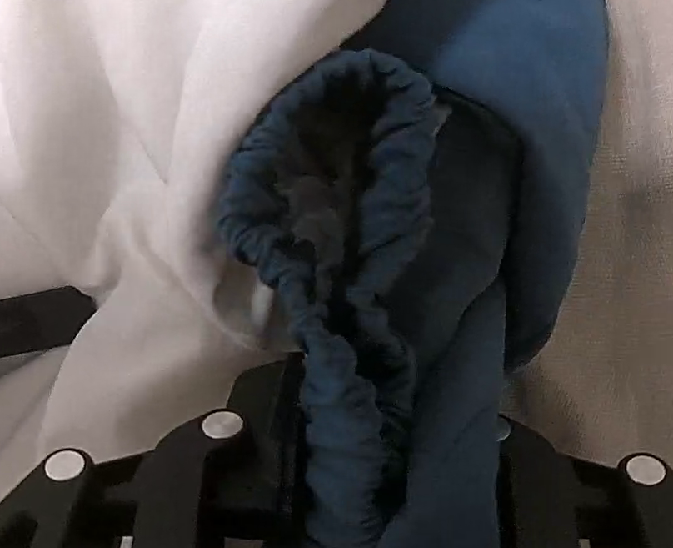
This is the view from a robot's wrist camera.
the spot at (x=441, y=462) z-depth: 79 mm
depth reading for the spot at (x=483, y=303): 97 mm
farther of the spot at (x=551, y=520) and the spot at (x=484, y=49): the spot at (x=484, y=49)
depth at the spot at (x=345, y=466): 79 mm
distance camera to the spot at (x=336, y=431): 80 mm
